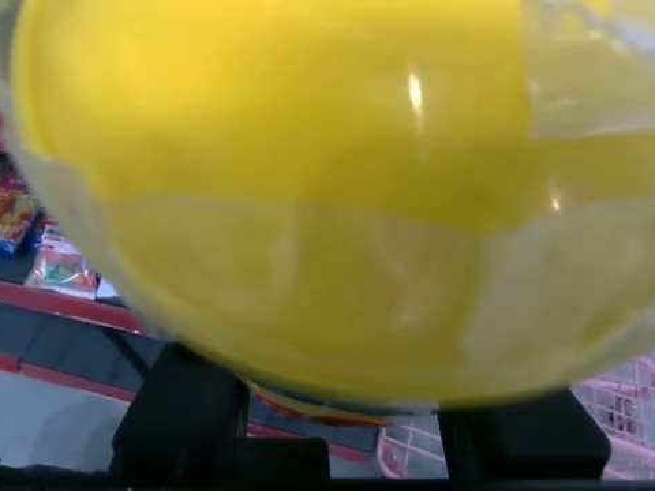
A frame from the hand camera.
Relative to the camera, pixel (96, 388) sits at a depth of 41.6 inches.
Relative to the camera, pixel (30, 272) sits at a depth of 28.6 inches.
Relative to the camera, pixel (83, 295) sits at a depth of 28.0 inches.
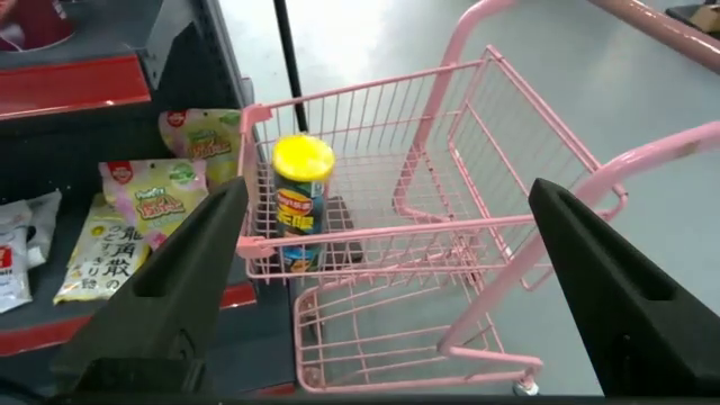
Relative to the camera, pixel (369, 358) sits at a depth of 40.6 inches.
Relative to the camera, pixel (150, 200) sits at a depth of 23.3 inches.
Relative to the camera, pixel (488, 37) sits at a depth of 96.1 inches.
